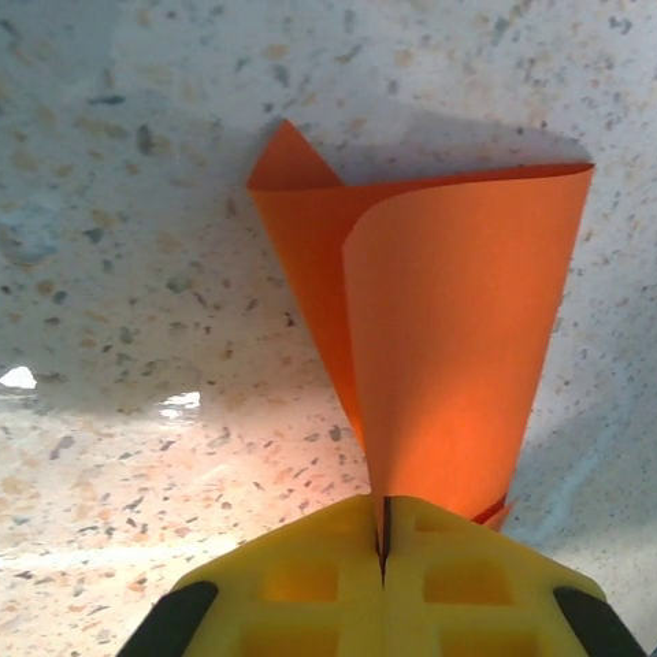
Query: From the tips of the fingers, how far forward along the approach axis is the paper at x=467, y=301?
Result: 1.2 inches
Query: In this wrist-cam shot, is the paper at x=467, y=301 on the left or the right side of the fingers?
Result: Right
